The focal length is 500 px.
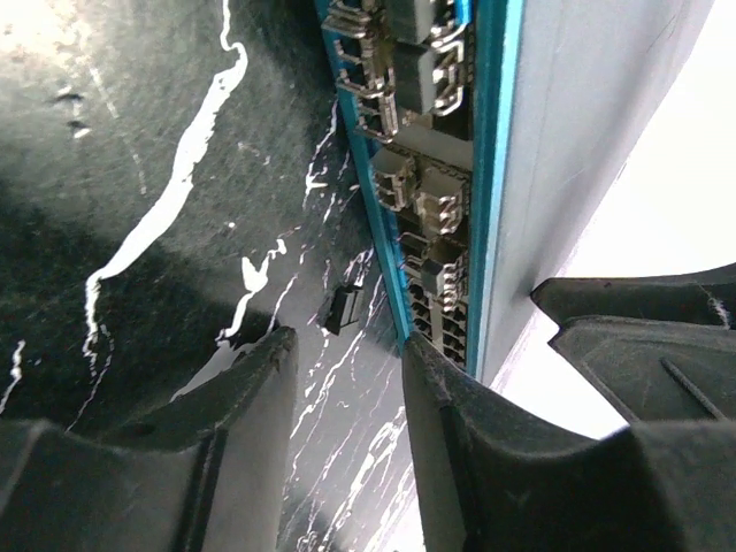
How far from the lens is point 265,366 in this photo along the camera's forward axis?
0.359ft

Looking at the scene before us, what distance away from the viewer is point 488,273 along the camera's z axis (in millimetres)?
138

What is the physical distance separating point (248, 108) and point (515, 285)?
0.12m

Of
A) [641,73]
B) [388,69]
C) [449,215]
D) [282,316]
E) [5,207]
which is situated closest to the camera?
[5,207]

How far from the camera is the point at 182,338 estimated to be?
11.1cm

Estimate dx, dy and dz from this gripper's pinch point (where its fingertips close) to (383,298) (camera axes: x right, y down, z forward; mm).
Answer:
(13, -10, 51)

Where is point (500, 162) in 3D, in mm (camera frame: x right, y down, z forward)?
(27, -23, 102)

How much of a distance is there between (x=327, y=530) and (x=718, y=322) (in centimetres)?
23.0

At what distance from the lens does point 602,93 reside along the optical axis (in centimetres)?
15.7

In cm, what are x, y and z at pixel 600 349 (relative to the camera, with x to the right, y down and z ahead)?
(8.1, 2.6, 17.5)

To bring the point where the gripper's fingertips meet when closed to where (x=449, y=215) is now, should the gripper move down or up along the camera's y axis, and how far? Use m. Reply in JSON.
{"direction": "up", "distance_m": 0.033}

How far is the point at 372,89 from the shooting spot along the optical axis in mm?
94

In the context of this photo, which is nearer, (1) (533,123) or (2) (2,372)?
(2) (2,372)

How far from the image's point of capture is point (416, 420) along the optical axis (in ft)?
0.37

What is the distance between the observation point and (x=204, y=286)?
4.34 inches

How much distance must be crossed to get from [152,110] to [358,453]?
23.2 centimetres

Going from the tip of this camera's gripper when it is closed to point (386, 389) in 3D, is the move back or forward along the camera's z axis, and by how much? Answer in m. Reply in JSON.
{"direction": "forward", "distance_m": 0.113}

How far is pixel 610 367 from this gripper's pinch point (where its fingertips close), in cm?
9.7

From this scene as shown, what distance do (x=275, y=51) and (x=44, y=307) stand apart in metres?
0.06

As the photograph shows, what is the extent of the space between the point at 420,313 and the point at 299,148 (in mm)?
94

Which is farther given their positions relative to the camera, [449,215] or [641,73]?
[641,73]

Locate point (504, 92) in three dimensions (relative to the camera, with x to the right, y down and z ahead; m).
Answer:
(0.023, -0.032, 0.086)

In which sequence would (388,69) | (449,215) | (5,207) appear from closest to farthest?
(5,207)
(388,69)
(449,215)

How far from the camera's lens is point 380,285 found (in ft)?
0.63

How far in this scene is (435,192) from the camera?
11.4 centimetres

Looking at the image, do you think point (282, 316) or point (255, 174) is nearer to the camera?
point (255, 174)

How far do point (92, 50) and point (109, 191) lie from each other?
2.2cm
